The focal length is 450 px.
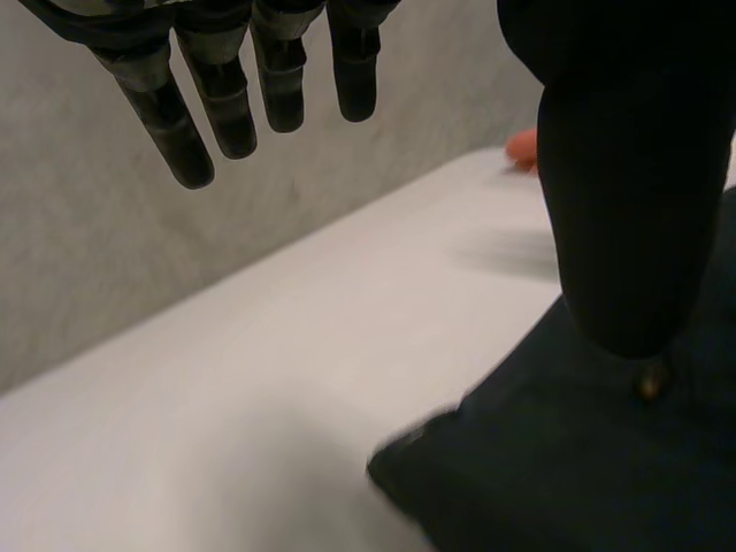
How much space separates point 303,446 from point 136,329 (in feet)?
1.39

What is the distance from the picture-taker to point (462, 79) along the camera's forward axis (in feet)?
3.05

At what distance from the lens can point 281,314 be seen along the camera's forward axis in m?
0.49

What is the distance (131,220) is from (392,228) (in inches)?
13.99

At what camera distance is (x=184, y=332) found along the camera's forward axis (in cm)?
53.4

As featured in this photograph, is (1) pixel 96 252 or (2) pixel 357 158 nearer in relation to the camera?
(1) pixel 96 252

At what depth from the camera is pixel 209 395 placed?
383mm

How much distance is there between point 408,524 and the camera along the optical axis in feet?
0.72

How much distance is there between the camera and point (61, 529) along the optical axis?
0.953ft

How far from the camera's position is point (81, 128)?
55.4 centimetres

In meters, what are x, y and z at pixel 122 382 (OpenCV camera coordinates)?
(-0.256, 0.107, 0.466)

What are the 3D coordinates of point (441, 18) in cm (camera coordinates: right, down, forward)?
(13.9, -50.7, 87.0)

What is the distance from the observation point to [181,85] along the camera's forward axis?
24.05 inches

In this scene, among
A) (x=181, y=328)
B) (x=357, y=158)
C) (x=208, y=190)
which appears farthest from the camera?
(x=357, y=158)

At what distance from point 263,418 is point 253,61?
1.801 feet

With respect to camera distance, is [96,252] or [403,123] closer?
[96,252]

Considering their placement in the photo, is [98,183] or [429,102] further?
[429,102]

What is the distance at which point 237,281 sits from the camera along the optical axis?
2.171 feet

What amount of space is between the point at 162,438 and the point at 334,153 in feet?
1.82

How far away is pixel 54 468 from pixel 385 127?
70.0cm

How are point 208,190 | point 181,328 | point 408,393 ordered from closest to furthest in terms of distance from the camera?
point 408,393
point 181,328
point 208,190

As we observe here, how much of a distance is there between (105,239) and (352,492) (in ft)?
1.67

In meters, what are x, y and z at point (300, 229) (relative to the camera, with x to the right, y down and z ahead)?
(-0.115, -0.085, 0.757)
